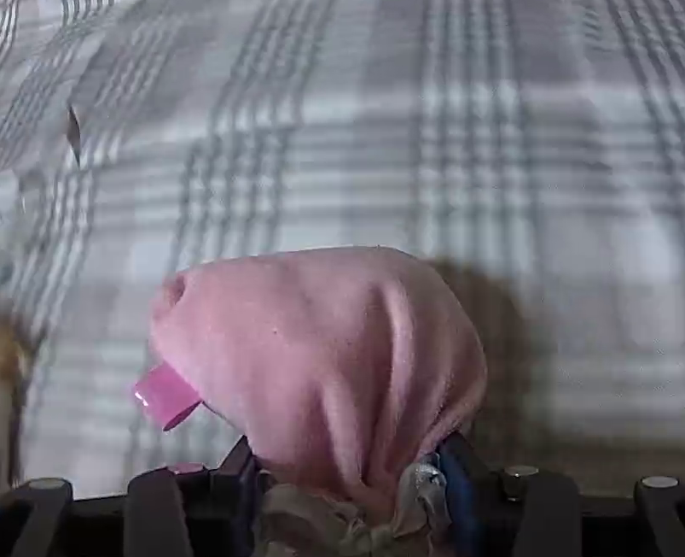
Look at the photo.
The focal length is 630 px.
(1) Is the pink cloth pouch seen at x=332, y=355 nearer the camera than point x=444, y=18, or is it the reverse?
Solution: pink cloth pouch seen at x=332, y=355
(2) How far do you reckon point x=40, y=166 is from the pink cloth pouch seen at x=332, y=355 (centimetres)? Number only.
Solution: 26
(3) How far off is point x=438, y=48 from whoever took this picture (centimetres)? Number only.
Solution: 28
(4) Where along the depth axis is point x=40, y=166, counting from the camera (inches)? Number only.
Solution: 12
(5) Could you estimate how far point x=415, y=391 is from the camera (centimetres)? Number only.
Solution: 12
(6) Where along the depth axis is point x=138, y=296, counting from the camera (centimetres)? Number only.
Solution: 24
